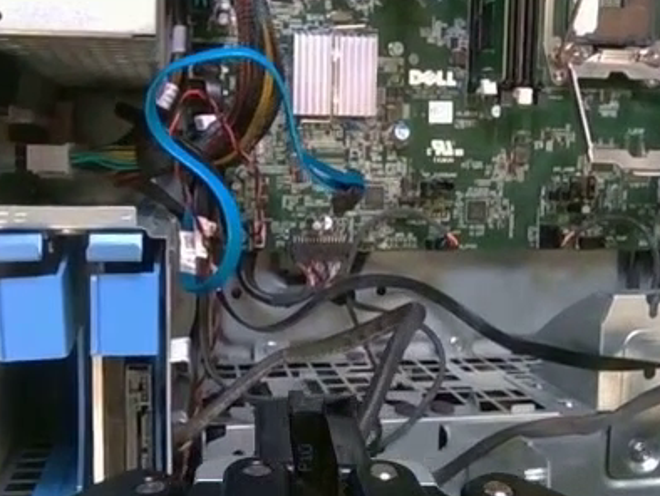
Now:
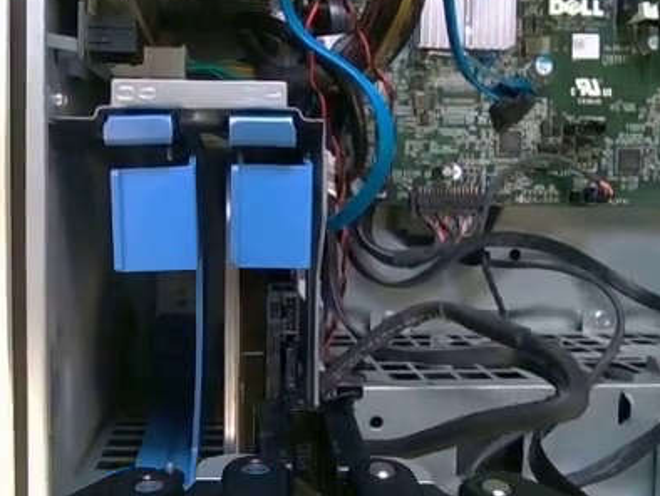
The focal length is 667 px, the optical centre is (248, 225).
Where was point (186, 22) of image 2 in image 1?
[84, 92]
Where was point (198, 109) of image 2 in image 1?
[64, 228]
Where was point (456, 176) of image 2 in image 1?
[327, 226]
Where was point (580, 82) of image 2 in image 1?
[435, 144]
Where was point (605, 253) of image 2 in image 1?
[459, 288]
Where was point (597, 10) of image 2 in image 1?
[450, 81]
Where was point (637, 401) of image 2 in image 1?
[453, 431]
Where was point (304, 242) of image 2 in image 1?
[152, 335]
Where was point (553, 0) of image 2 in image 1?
[412, 72]
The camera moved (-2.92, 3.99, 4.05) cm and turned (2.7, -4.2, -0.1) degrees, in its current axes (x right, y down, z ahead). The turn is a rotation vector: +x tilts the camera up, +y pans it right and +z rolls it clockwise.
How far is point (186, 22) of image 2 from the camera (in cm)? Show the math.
In image 1: (84, 92)
Lens distortion: small
Corrected for the turn = (84, 92) rotated by (-2.7, 4.2, 0.1) degrees = (136, 126)
Shift in y = 126 - 22 = 104 px
Pixels from centre = 126 - 225 = -99 px
Depth = (focal length × move down - pixels from centre × move ahead) / shift = (667 × 3.99 - (-99) × 4.05) / 104 = (2661.33 - (-400.95)) / 104 = 3062.28 / 104 = 29.4 cm
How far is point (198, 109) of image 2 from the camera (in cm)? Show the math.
In image 1: (64, 228)
Lens distortion: small
Corrected for the turn = (64, 228) rotated by (-2.7, 4.2, 0.1) degrees = (115, 259)
Shift in y = 259 - 109 = 150 px
Pixels from centre = 259 - 225 = 34 px
Depth = (focal length × move down - pixels from centre × move ahead) / shift = (667 × 3.99 - 34 × 4.05) / 150 = (2661.33 - 137.7) / 150 = 2523.63 / 150 = 16.8 cm
